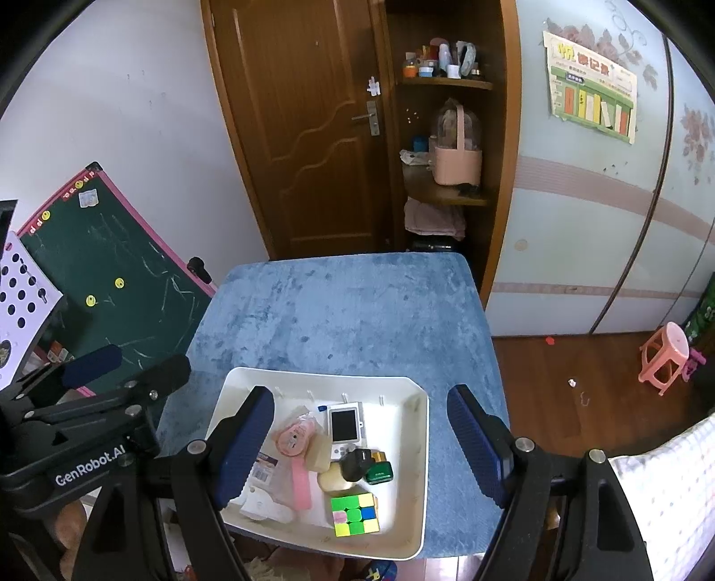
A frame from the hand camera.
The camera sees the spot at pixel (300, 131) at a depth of 116.4 cm.
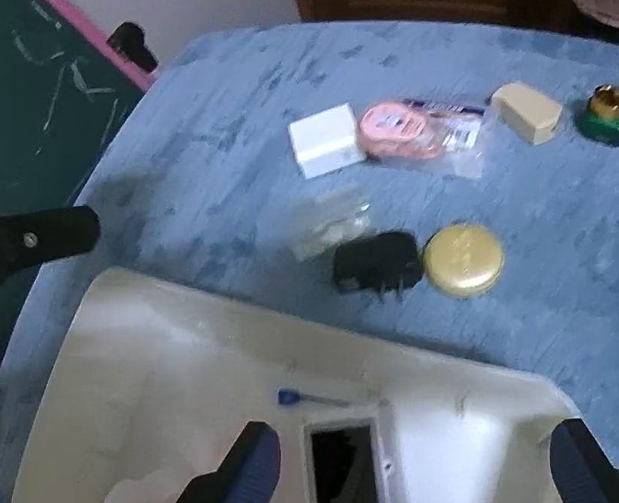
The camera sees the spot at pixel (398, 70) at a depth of 44.2 cm.
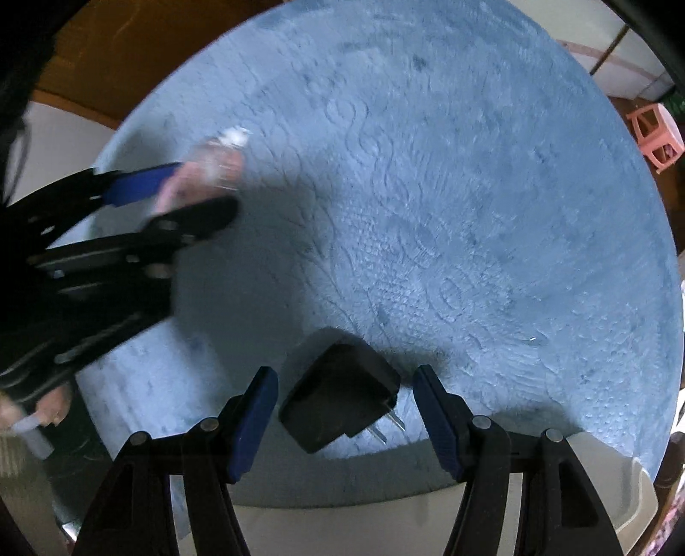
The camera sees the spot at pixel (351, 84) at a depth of 11.6 cm.
